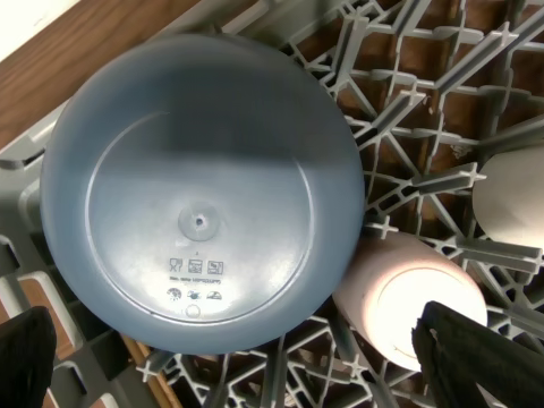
Input: How far ahead of your fingertips is the white cup seen at [402, 275], counting only the way the gripper faces?
Output: 7.7 cm
Input: Is the gripper's aim off the white cup seen at [402, 275] by no more than 4.2 cm?
Output: Nope
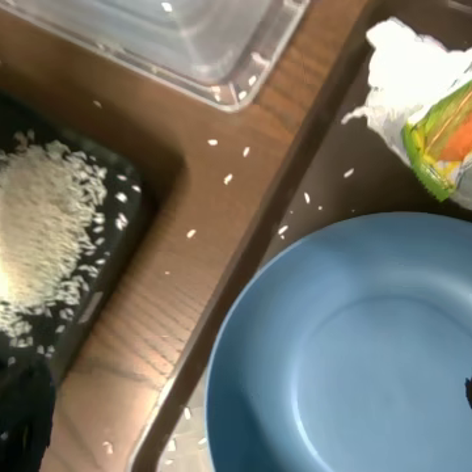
Input: How far ahead of your fingertips is the light-blue bowl seen at [369, 315], counting only the way the gripper faces?
Output: 14.3 cm
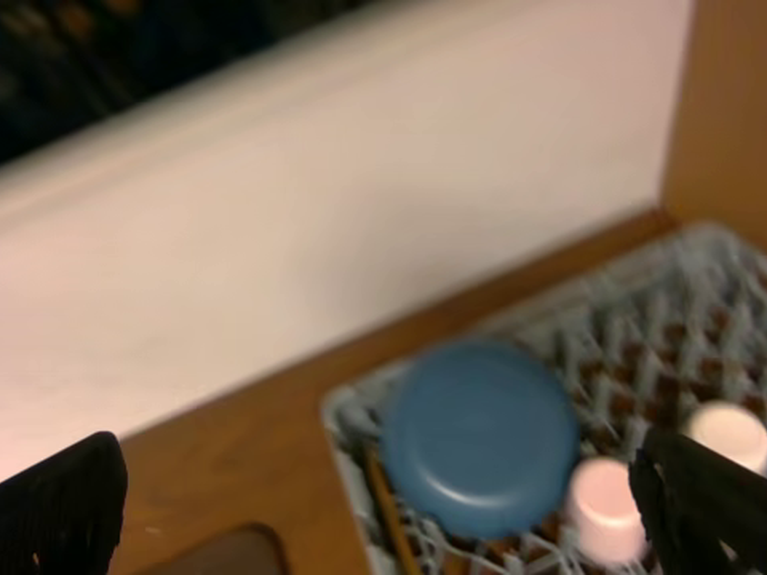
Input: How far ahead of your fingertips is the pink cup seen at [601, 502], counting only the way the gripper faces?
Output: 24.4 cm
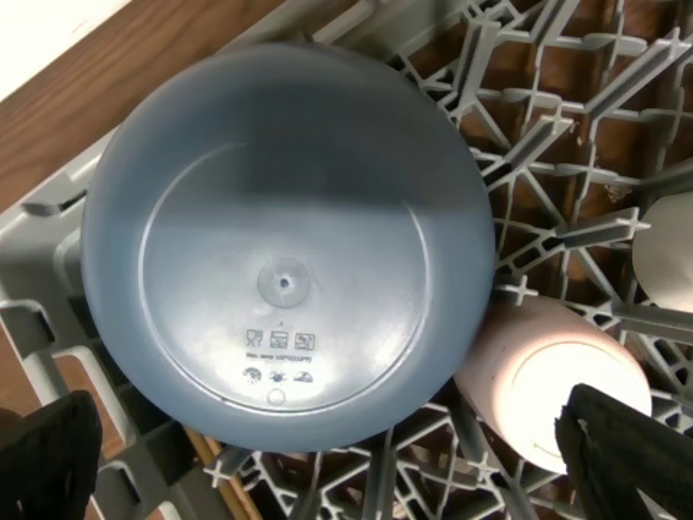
Input: How far ahead of your fingertips is the white cup seen at [539, 353], counting only the way the gripper faces?
Output: 7.6 cm
